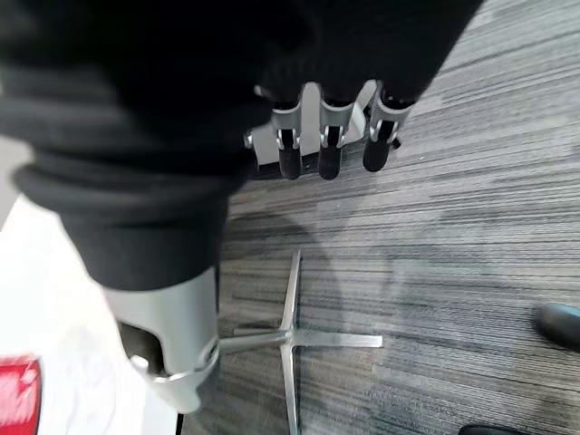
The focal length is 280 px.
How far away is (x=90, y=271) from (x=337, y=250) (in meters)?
0.692

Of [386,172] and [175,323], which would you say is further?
[386,172]

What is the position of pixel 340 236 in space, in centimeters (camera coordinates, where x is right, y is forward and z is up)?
(16.3, 72.9, -1.4)

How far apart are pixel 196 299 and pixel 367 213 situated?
2.235 ft

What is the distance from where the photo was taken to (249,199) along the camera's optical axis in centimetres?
94.8

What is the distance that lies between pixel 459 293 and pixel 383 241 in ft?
0.588

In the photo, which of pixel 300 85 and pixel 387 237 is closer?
pixel 300 85

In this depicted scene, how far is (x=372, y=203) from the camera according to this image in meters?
0.704

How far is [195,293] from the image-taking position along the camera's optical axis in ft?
0.228

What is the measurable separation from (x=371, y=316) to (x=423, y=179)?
1.098 feet

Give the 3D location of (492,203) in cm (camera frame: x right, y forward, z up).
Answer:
(43.1, 57.0, 5.4)

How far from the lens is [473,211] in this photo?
1.919ft

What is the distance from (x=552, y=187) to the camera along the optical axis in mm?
525

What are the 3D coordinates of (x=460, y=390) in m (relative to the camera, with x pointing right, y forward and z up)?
(0.340, 0.525, -0.296)

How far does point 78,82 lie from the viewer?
3.9 cm

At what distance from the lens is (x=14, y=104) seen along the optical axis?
0.041 meters

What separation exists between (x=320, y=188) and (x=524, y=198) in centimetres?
43.6

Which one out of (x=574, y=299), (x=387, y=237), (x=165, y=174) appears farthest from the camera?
(x=387, y=237)

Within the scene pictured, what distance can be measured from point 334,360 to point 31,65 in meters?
0.724

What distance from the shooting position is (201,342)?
0.262 ft

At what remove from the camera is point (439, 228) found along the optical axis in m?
0.611

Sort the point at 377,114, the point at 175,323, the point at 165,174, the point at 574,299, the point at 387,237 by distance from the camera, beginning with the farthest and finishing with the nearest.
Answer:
the point at 387,237 → the point at 574,299 → the point at 377,114 → the point at 175,323 → the point at 165,174
